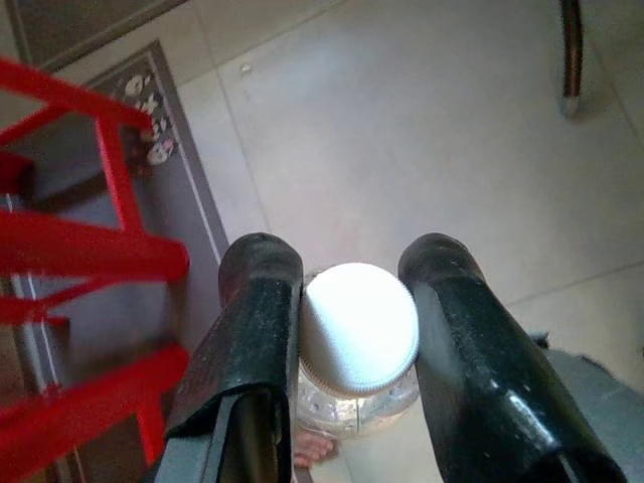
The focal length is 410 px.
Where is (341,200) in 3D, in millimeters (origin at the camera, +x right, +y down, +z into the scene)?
(26, -65, 690)

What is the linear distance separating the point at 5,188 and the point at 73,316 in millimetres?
320

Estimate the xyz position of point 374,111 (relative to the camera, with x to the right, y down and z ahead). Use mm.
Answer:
(81, -214, 684)

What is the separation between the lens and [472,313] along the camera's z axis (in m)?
0.06

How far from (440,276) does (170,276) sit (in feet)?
2.52

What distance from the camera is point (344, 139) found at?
69.6cm

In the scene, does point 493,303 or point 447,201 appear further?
point 447,201

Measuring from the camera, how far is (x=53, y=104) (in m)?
0.64

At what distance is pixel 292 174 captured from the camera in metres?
0.72

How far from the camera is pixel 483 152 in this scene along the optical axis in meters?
0.64

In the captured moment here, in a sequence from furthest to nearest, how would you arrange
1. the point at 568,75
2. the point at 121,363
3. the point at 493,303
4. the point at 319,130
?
1. the point at 121,363
2. the point at 319,130
3. the point at 568,75
4. the point at 493,303

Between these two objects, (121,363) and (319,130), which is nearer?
(319,130)

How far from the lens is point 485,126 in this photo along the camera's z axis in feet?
2.09

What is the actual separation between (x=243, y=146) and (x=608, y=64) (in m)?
0.59

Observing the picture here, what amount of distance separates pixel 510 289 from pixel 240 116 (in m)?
0.55

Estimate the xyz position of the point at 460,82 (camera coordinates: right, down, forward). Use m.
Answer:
(0.213, -0.251, 0.650)

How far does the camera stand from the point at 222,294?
0.08m

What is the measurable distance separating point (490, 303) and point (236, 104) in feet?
2.52

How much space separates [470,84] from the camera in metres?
0.65

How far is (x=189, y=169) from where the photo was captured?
78.6 cm

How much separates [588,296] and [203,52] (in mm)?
789

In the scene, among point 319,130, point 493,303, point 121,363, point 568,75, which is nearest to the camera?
point 493,303

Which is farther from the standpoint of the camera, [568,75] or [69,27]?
[69,27]
